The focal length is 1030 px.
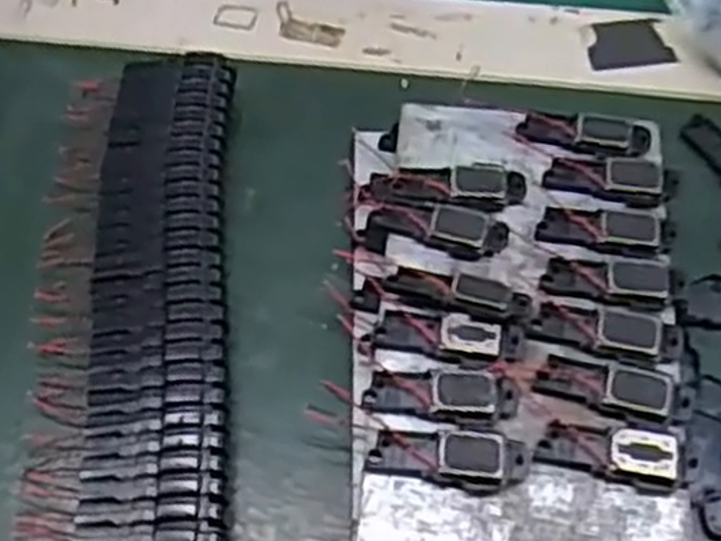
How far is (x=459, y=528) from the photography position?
0.253m

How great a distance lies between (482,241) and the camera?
29.7 centimetres

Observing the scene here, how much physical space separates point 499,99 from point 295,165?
7.0 cm

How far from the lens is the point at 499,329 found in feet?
0.919

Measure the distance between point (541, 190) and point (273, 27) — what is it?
125 mm

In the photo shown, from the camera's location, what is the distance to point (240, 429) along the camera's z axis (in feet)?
0.934

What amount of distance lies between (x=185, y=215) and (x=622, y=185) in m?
0.129

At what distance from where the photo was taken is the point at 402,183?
0.310 meters

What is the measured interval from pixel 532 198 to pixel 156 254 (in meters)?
0.112

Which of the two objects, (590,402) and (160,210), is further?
(160,210)

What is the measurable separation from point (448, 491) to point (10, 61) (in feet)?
0.743

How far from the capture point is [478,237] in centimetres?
29.8

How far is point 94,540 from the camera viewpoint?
0.835ft

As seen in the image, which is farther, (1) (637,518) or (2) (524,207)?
(2) (524,207)

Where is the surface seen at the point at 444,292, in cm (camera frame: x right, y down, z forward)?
(2.3, 0.6, 28.6)

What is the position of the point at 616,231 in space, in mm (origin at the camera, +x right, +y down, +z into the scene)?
(73, -11, 299)

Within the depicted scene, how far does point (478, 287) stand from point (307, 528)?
0.262 ft

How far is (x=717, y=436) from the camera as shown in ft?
0.930

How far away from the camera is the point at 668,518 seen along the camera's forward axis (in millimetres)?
255

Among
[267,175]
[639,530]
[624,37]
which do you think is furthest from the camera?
[624,37]

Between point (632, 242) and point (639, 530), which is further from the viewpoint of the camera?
point (632, 242)

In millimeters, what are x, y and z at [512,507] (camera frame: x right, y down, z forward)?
(37, 58, 256)

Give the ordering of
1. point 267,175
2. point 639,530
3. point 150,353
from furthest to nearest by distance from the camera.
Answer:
point 267,175
point 150,353
point 639,530
